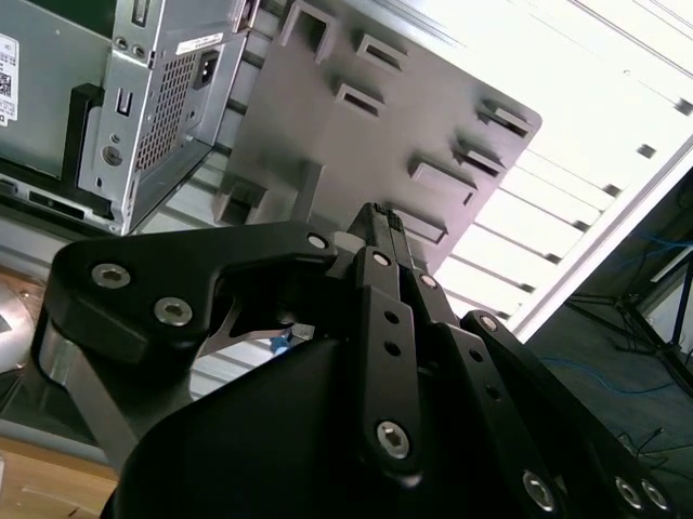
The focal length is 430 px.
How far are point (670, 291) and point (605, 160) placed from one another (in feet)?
3.703

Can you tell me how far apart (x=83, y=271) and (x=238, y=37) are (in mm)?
258

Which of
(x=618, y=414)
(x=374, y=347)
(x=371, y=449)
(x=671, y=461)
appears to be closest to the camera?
(x=371, y=449)

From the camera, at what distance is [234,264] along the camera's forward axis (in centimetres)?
9.3

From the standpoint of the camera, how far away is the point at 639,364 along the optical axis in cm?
156.6

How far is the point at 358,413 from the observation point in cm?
6.6

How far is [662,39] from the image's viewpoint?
1.020 feet

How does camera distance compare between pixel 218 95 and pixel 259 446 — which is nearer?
pixel 259 446

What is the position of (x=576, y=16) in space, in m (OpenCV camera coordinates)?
(0.166, -0.173, 0.305)

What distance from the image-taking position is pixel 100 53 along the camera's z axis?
0.184 m

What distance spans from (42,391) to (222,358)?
0.439 m

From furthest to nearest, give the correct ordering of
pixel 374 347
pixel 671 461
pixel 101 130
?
pixel 671 461, pixel 101 130, pixel 374 347

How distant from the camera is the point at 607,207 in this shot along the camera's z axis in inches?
15.09

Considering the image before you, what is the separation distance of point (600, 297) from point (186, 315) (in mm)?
1561

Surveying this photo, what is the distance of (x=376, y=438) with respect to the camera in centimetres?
6.3

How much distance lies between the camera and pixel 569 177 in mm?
370

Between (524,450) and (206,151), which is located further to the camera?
(206,151)

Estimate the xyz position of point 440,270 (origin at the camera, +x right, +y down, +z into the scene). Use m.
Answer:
(0.094, 0.014, 0.426)

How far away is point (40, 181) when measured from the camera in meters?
0.210

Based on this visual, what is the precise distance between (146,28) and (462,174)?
0.266 meters

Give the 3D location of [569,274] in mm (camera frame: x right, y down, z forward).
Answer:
(221, 17, 422)

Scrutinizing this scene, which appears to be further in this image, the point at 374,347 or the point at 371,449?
the point at 374,347

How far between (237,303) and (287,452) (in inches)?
1.87
